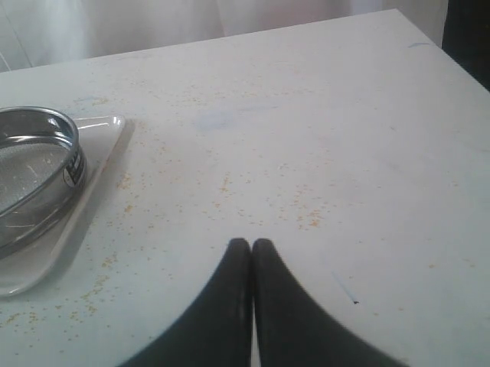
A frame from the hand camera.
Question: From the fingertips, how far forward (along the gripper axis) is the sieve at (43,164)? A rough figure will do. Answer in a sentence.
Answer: To be level with the sieve at (43,164), the gripper must still advance 31 cm.

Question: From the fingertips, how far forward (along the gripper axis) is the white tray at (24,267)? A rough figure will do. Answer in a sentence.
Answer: To be level with the white tray at (24,267), the gripper must still advance 18 cm.

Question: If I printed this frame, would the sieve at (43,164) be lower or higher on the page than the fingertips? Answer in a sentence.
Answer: In the frame, the sieve at (43,164) appears higher than the fingertips.

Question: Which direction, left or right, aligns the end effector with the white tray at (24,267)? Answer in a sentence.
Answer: Horizontally, the white tray at (24,267) is offset from the gripper to the left.

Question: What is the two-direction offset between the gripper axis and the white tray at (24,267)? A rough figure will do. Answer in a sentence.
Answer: In the tool frame, pointing the fingers straight at the white tray at (24,267) calls for a shift of 19 cm to the left and 12 cm down.

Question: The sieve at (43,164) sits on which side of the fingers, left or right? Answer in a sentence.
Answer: To reach the sieve at (43,164), the hand has to go left.

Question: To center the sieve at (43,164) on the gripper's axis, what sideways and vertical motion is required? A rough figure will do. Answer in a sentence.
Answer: To line the gripper up with the sieve at (43,164) in its own frame, it should move 23 cm to the left and 7 cm down.

